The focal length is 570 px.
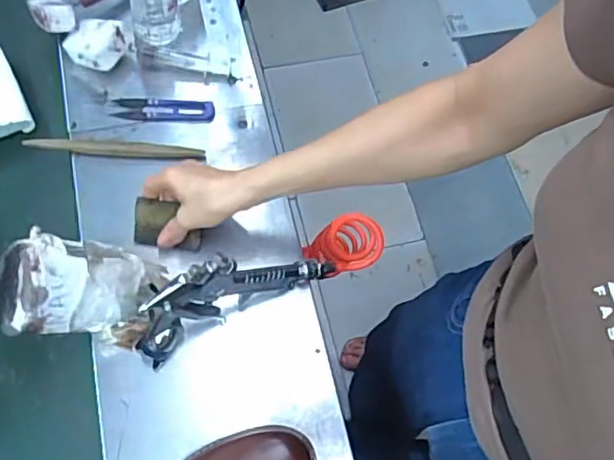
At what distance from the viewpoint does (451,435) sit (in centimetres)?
44.2

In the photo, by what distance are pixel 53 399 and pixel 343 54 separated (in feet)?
4.673

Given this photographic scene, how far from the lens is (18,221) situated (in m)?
0.663

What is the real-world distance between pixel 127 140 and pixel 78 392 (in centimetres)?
27.9

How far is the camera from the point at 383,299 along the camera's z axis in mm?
1466

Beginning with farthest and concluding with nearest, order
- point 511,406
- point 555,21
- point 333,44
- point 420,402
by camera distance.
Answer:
point 333,44 → point 420,402 → point 511,406 → point 555,21

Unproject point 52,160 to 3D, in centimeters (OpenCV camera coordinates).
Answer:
(-30.7, -8.3, 68.4)

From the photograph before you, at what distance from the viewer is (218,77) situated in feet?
2.325

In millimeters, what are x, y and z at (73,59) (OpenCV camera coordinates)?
(-282, -206, 686)

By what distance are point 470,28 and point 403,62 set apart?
26.2cm

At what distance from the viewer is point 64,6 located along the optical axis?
665mm

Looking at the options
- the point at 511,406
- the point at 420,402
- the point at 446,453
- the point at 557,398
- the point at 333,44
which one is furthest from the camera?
the point at 333,44

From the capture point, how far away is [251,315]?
0.618 meters

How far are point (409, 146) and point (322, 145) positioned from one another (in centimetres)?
7.8

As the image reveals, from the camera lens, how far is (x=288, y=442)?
20.47 inches

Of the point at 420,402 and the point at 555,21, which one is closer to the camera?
the point at 555,21

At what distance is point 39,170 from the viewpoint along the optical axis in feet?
2.242

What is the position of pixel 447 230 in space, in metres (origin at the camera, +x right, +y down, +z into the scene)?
(0.370, 0.001, 1.497)

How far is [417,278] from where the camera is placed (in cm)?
147.4

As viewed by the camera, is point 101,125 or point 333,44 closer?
point 101,125

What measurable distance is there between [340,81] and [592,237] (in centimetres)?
162.8

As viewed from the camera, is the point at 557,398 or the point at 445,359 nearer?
the point at 557,398

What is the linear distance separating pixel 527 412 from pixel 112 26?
0.591 m
